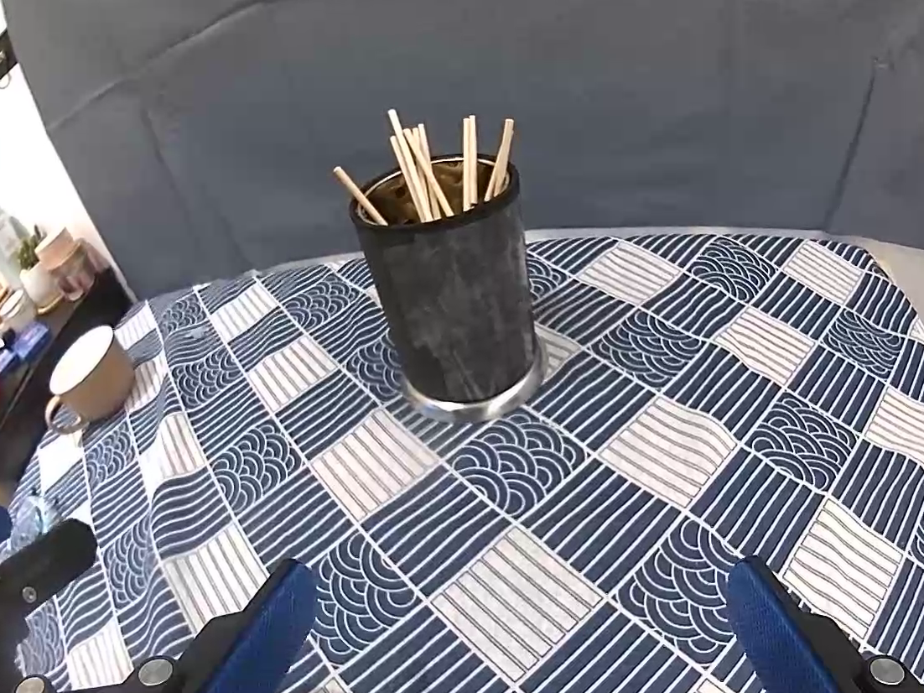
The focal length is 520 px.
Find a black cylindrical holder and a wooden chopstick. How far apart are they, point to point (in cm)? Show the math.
Black cylindrical holder: at (453, 283), depth ≈ 29.6 cm
Wooden chopstick: at (350, 188), depth ≈ 29.4 cm
Difference across the image ≈ 9.6 cm
Depth difference = 29.6 - 29.4 = 0.2 cm
Total distance = √(difference across the image² + depth difference²) = √(9.6² + 0.2²) = 9.6 cm
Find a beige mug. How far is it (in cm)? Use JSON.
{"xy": [94, 373], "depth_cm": 40.3}
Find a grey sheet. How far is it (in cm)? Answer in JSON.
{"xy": [769, 44], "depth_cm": 33.3}
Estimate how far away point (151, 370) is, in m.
0.485
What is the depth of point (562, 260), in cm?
50.1
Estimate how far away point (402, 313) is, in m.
0.316
